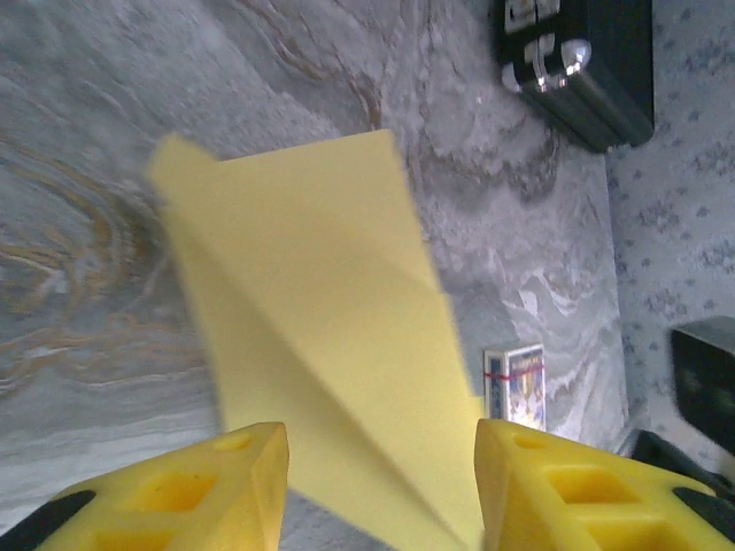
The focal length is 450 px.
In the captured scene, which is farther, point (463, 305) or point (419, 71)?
point (463, 305)

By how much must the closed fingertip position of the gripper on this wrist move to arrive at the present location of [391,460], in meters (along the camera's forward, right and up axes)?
(0.061, 0.005, -0.028)

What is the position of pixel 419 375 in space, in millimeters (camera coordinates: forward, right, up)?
(154, 16, -34)

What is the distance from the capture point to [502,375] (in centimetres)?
32.0

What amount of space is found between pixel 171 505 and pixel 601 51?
378 mm

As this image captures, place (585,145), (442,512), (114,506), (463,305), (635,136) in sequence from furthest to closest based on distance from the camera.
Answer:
1. (585,145)
2. (635,136)
3. (463,305)
4. (442,512)
5. (114,506)

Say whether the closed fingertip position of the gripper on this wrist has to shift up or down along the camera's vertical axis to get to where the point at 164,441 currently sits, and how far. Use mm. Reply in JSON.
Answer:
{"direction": "down", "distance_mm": 29}

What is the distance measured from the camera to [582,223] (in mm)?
475

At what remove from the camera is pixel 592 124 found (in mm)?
398

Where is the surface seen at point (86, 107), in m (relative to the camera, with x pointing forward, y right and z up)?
(0.157, -0.101, 0.059)

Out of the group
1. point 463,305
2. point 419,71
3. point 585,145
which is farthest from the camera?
point 585,145

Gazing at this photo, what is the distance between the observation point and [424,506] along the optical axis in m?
0.16

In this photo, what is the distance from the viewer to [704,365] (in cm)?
16.3

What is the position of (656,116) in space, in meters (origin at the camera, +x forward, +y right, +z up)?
(0.544, 0.345, 0.195)

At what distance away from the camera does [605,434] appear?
1.661 ft

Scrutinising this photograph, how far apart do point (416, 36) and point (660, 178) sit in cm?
42.5

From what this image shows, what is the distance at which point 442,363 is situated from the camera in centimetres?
15.7

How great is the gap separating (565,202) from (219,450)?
1.444 feet

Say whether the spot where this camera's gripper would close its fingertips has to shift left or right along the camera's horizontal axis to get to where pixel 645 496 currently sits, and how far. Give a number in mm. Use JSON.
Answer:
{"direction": "right", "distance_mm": 36}

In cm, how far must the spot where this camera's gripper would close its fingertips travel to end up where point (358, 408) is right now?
5.8

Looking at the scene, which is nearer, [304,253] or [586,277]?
[304,253]

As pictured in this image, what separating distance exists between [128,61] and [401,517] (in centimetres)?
19.7

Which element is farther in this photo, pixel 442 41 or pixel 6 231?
pixel 442 41

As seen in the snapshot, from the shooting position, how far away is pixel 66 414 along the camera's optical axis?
150 mm

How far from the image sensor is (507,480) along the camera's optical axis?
7.1 cm

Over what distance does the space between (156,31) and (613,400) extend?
1.856ft

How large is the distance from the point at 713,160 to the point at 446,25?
0.40 m
